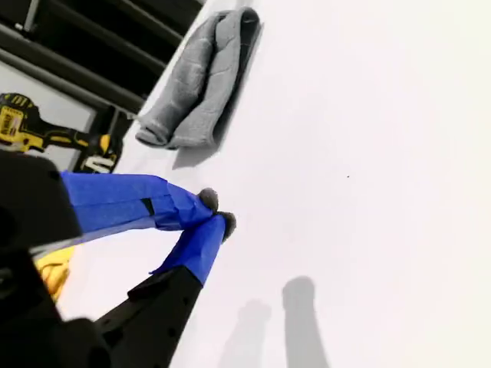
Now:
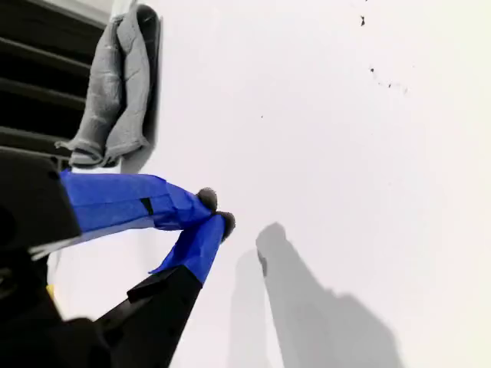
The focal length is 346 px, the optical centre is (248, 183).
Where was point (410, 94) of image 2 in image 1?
out of view
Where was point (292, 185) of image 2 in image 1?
[378, 282]
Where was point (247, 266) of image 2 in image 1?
[300, 337]
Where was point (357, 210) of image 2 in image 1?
[451, 351]
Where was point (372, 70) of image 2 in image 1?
out of view
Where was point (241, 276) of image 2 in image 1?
[290, 343]
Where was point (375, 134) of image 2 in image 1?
out of view
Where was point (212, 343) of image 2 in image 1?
out of view
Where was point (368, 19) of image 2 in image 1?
out of view
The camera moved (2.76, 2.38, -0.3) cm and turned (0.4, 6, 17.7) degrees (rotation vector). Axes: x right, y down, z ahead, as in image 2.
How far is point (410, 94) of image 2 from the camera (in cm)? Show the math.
Match in image 1: out of view, so can't triangulate
Estimated depth ≈ 10.5 cm
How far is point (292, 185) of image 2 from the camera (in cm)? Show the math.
Match in image 1: (378, 282)
Lens distortion: small
Without the rotation = (378, 282) rotated by (-0.4, -6, -17.7) degrees = (362, 244)
Shift in x = 362 - 292 = 70 px
Pixels from centre = 362 - 248 = 114 px
Depth = (focal length · move right - pixels from centre · move ahead) / shift = (346 · 2.76 - 114 · (-0.3)) / 70 = (954.96 - (-34.2)) / 70 = 989.16 / 70 = 14.1 cm
